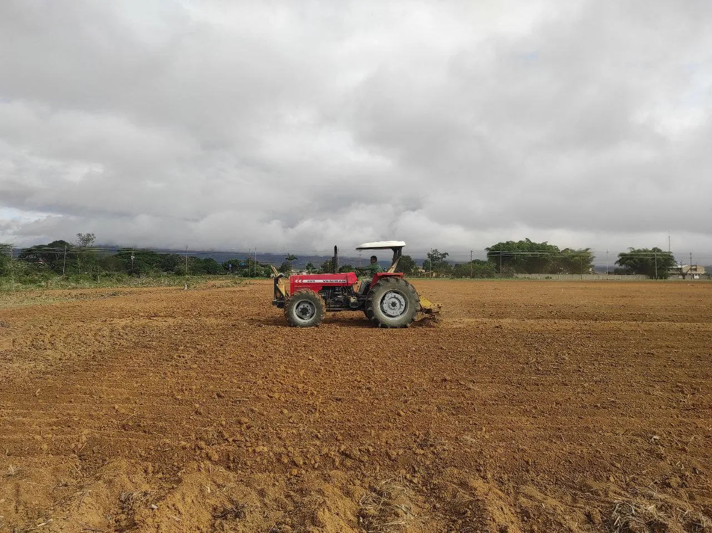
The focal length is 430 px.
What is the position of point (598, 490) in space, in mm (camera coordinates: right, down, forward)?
(1723, 1596, 3045)

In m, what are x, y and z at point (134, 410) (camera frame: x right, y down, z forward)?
(-2.33, 1.52, 4.50)

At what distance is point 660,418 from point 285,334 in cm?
618

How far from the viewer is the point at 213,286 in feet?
84.8

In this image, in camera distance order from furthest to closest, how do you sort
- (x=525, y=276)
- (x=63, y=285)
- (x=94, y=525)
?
1. (x=525, y=276)
2. (x=63, y=285)
3. (x=94, y=525)

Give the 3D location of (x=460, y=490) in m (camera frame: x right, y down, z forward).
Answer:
(0.74, 1.59, 3.05)

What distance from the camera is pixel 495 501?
9.61 feet

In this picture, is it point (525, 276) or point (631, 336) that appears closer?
point (631, 336)

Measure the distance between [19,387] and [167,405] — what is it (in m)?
2.31

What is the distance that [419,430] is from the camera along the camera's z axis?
13.0 feet

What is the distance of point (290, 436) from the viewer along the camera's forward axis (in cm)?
386

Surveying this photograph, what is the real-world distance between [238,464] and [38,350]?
19.8 ft

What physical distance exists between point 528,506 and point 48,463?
3.70 m

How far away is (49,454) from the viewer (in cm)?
362

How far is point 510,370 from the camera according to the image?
19.2 ft

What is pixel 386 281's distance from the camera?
31.2 ft

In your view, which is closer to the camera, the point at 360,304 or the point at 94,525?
the point at 94,525

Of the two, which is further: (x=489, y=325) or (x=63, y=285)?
(x=63, y=285)

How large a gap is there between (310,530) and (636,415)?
3.46 m

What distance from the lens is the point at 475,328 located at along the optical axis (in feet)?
30.2

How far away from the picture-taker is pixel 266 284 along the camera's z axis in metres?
30.0

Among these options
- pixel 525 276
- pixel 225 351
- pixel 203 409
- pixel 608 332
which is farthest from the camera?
pixel 525 276

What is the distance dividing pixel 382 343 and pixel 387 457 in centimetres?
427
